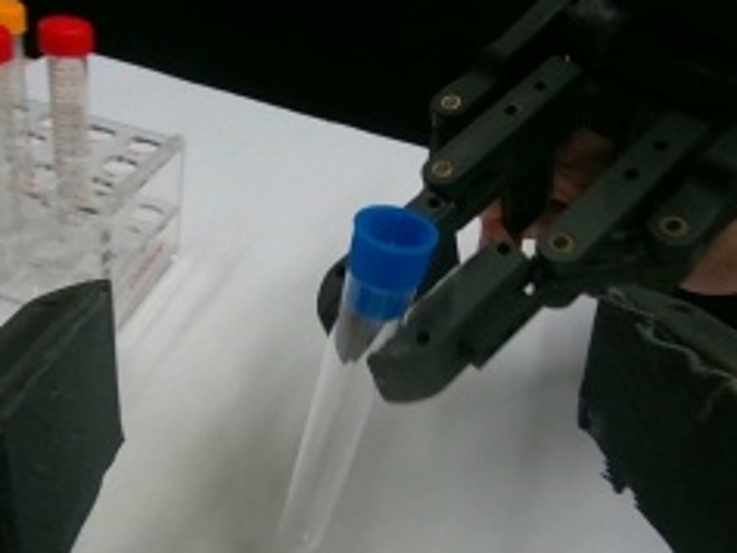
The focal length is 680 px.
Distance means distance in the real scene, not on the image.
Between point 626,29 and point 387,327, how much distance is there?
105 mm

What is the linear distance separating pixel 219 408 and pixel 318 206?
0.627ft

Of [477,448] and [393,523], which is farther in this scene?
[477,448]

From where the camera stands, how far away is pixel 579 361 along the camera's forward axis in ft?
1.222

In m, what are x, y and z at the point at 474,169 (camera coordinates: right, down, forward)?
(0.026, -0.027, 0.174)

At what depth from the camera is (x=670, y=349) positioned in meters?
0.082

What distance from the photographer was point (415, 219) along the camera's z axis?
135 mm

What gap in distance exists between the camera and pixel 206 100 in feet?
1.793

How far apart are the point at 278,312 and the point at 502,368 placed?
0.389 ft

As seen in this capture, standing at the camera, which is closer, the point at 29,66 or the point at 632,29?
the point at 632,29

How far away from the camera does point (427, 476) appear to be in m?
0.286

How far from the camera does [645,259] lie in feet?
0.502

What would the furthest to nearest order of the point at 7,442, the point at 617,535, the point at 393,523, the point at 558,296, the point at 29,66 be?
the point at 29,66
the point at 617,535
the point at 393,523
the point at 558,296
the point at 7,442

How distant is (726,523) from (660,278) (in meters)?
0.090

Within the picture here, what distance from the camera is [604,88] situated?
18.5cm

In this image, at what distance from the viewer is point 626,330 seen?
90 millimetres

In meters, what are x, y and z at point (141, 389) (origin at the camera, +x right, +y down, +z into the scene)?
(-0.100, 0.050, 0.287)

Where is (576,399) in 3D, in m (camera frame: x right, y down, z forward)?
(0.103, 0.062, 0.349)

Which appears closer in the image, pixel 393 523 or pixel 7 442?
pixel 7 442

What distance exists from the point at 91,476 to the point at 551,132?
0.483 ft

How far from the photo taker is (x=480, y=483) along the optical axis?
11.39 inches

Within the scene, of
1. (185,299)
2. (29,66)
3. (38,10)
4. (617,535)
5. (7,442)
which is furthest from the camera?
(38,10)

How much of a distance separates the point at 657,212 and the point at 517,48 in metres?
0.064
